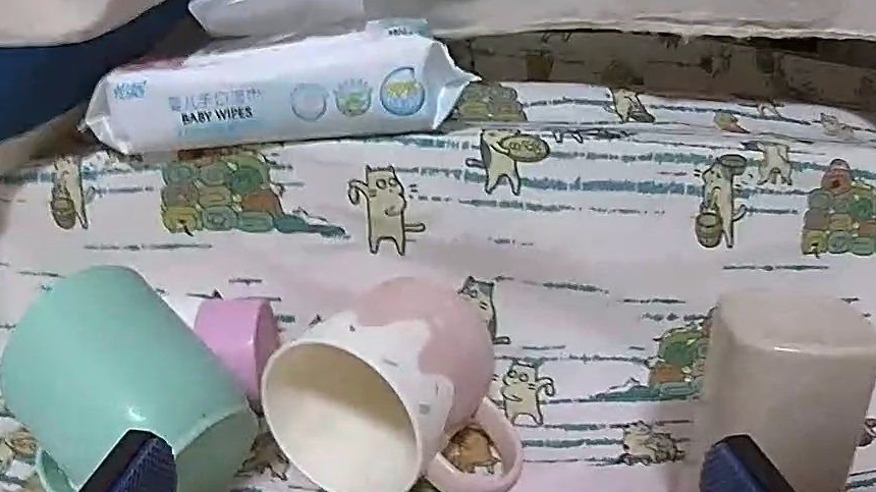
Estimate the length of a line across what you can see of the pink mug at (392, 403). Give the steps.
Real size ≈ 10.8 cm
Edges: (273, 436), (492, 376)
Apparent size = √((492 − 273)² + (436 − 376)²) = 227 px
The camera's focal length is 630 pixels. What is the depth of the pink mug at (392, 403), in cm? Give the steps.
Distance = focal length × real size ÷ apparent size = 630 × 10.8 ÷ 227 = 30.0 cm
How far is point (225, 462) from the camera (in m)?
0.25
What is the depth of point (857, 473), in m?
0.26
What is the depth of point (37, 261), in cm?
35.3
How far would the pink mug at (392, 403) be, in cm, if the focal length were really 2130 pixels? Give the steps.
Distance = focal length × real size ÷ apparent size = 2130 × 10.8 ÷ 227 = 101.3 cm
